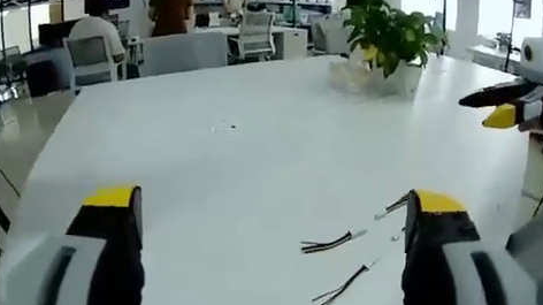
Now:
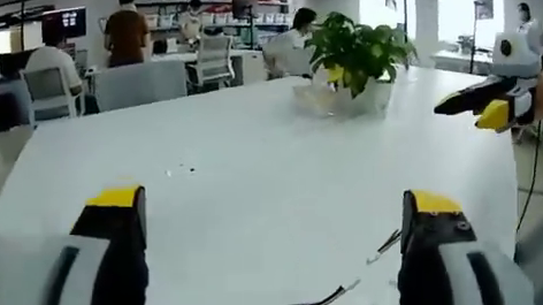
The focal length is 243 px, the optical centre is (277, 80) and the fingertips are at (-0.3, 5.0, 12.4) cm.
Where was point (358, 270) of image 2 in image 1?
[366, 223]
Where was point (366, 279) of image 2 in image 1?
[371, 231]
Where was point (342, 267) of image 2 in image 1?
[352, 218]
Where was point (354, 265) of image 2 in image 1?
[363, 218]
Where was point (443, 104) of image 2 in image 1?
[467, 97]
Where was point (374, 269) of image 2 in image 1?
[380, 225]
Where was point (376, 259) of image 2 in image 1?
[383, 216]
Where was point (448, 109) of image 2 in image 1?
[472, 103]
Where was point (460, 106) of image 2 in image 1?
[485, 101]
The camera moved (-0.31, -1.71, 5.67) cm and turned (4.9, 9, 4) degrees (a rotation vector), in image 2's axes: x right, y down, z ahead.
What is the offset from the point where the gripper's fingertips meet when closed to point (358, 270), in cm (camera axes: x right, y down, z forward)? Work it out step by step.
Same point in image 1: (366, 223)
Lens distortion: too large to triangulate
Depth by eye: about 21.8 cm
Right of the camera: about 10.0 cm
Down from the camera: about 23.5 cm
Offset = (right, down, depth) - fingertips = (10.0, 23.5, 21.8) - (-0.3, 5.0, 12.4) = (10.3, 18.5, 9.4) cm
If I closed now, would that point be between the fingertips? no
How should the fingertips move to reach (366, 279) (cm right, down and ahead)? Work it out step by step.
Same point in image 1: (371, 231)
Lens distortion: too large to triangulate
Depth by eye: about 20.2 cm
Right of the camera: about 10.6 cm
Down from the camera: about 23.7 cm
Offset = (right, down, depth) - fingertips = (10.6, 23.7, 20.2) - (-0.3, 5.0, 12.4) = (10.9, 18.7, 7.8) cm
If I closed now, would that point be between the fingertips? no
